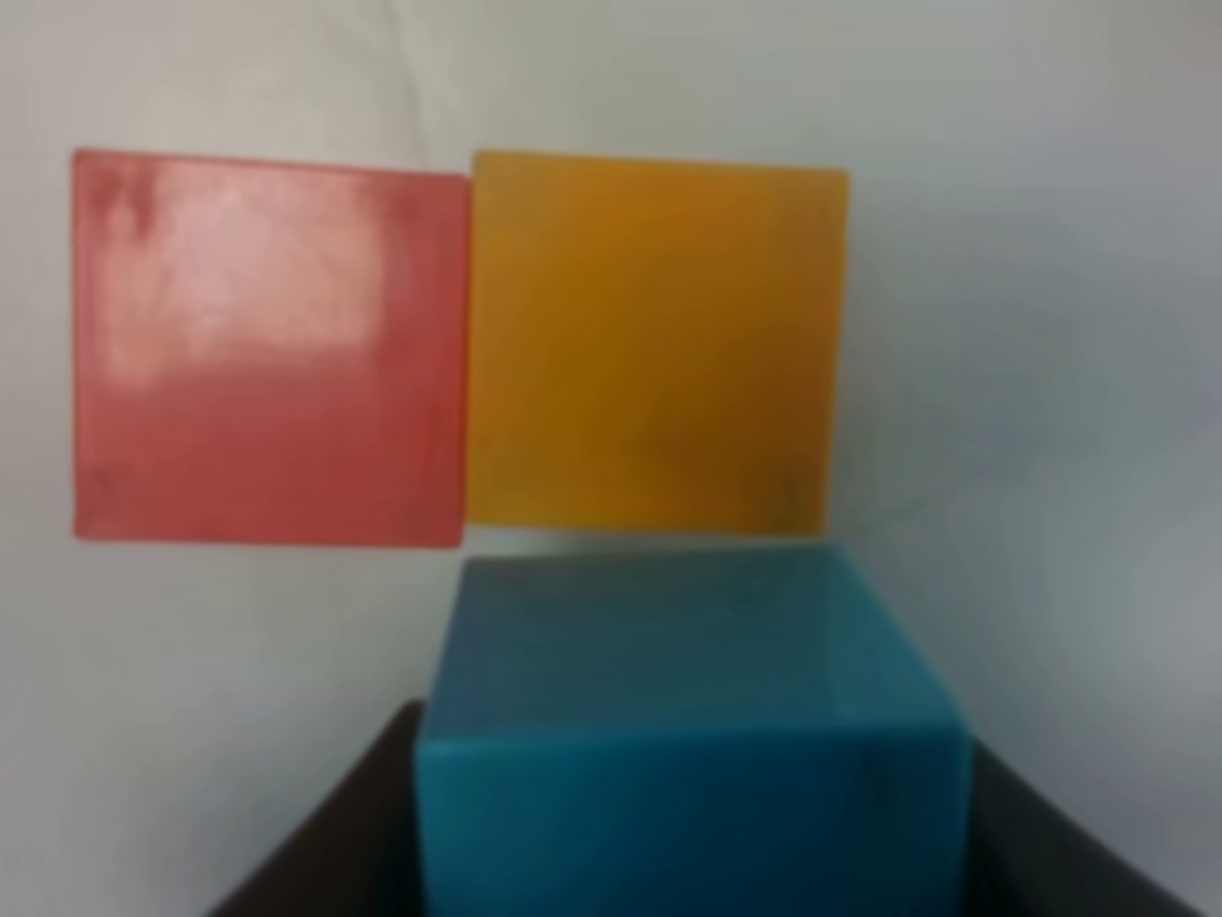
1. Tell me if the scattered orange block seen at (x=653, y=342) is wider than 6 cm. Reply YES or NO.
NO
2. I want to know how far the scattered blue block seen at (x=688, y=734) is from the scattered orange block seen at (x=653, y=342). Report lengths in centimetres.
4.8 cm or so.
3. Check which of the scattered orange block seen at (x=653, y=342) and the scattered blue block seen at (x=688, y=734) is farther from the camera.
the scattered orange block
